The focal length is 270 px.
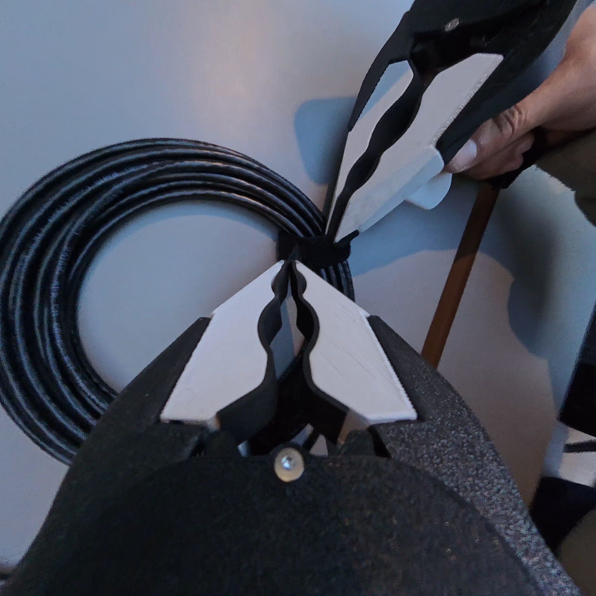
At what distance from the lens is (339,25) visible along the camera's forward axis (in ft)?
0.598

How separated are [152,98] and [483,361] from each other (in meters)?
0.316

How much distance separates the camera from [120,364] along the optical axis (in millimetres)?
163

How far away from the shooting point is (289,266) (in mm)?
134

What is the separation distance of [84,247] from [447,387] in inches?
7.03

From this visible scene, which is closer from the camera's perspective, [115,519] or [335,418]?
[115,519]

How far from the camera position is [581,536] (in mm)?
303

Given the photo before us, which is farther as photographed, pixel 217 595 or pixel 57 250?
pixel 57 250

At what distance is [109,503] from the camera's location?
0.050 m

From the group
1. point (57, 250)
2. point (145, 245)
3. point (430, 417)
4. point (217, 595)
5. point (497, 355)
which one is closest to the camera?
point (217, 595)

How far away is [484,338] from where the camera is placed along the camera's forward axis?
24.0 cm

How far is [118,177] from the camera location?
0.142 m

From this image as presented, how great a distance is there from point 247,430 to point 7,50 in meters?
0.225

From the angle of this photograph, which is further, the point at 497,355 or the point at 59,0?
the point at 497,355

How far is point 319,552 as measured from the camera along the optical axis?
0.140 ft

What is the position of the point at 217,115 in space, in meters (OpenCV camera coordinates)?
(-0.051, -0.115, 0.166)

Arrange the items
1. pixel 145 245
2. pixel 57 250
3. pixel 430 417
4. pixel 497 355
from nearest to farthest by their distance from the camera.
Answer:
pixel 430 417, pixel 57 250, pixel 145 245, pixel 497 355

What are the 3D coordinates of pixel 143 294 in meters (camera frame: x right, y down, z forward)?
(-0.095, -0.002, 0.164)

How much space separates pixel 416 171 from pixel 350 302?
0.075 meters

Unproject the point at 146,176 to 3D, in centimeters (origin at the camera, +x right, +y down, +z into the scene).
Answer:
(-8.3, -6.7, 14.5)

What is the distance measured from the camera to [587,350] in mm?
463

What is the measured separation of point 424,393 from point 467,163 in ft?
0.454

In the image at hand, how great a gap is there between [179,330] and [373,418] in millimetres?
141
